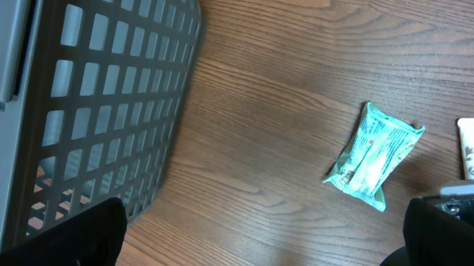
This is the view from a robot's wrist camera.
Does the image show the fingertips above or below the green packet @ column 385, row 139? In the image, the fingertips are below the green packet @ column 385, row 139.
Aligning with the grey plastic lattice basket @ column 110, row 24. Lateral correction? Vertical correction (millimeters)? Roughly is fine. Shift it 113 mm to the left and 49 mm up.
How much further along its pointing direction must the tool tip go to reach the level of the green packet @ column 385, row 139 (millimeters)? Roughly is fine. The green packet @ column 385, row 139 is 223 mm ahead.
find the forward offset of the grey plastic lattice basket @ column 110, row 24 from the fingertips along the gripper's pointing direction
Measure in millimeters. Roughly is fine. Roughly 141 mm.
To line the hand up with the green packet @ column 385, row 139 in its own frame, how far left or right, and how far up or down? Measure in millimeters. The alignment correction needed for the green packet @ column 385, row 139 in the gripper's own frame is 160 mm to the right and 99 mm down.
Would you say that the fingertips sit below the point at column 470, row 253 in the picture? No.
